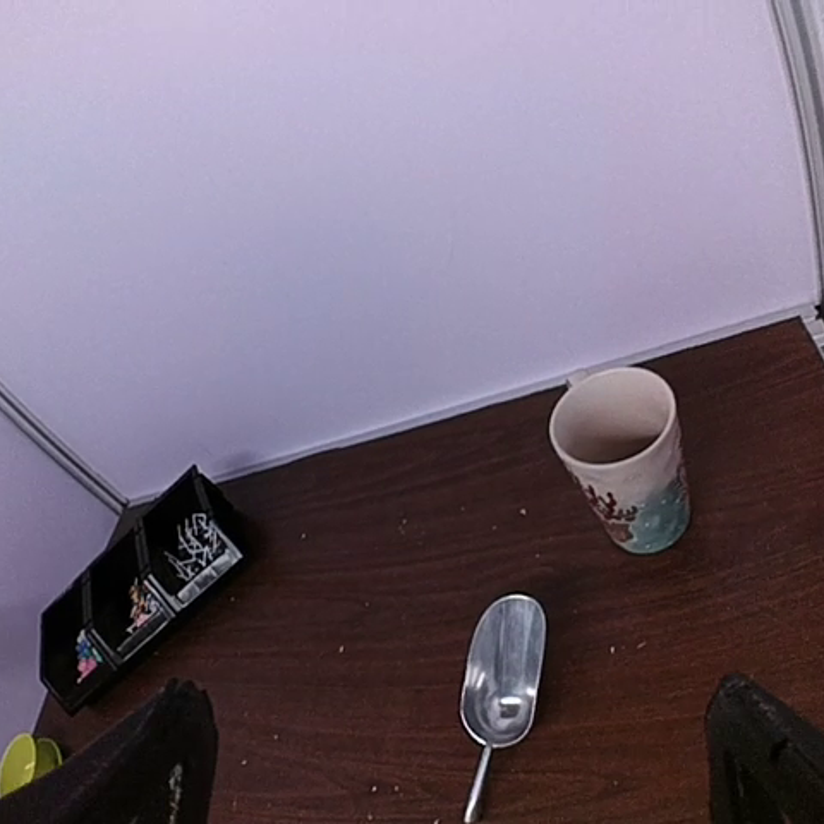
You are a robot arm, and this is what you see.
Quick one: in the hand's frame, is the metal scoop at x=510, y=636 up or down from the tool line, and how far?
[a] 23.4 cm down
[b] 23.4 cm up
a
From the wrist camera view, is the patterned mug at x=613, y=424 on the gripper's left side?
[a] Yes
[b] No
b
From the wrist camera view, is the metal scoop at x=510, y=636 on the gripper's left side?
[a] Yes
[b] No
b
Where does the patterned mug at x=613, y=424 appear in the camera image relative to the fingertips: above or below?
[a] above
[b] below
a
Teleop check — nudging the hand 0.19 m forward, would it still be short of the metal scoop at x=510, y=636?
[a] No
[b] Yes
b
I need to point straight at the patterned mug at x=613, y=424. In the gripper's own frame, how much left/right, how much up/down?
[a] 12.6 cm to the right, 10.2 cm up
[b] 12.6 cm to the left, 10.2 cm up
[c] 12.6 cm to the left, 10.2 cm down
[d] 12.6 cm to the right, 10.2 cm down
d
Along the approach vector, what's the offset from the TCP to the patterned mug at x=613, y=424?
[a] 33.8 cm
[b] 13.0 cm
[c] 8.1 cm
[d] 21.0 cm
a
